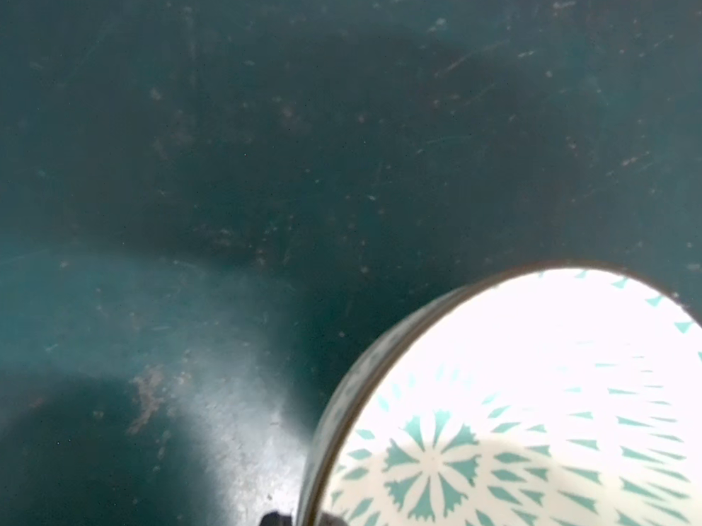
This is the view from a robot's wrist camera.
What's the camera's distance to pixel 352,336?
~0.14 m.
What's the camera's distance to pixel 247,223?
~0.13 m.
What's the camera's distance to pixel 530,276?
~0.11 m.
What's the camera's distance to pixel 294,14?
~0.12 m.
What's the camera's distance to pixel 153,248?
~0.12 m.
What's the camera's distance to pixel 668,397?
~0.12 m.
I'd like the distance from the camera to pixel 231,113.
~0.12 m.
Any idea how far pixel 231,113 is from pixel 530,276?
~0.08 m.
